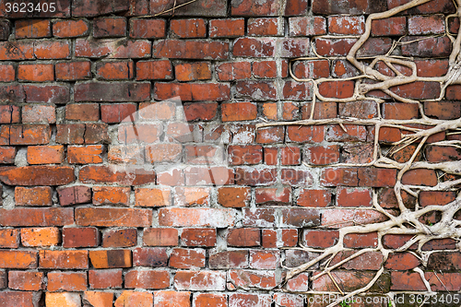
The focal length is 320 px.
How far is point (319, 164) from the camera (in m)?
0.920
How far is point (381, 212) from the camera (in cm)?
91.6
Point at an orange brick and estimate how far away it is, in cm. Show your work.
Pixel: (63, 259)
Edge pixels: (39, 259), (87, 259)
Apparent size = 87 - 39 = 48 px
Physical size ≈ 14.0 cm
Depth = focal length * physical size / apparent size = 320 * 14.0 / 48 = 93.3 cm
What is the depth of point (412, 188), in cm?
91.3
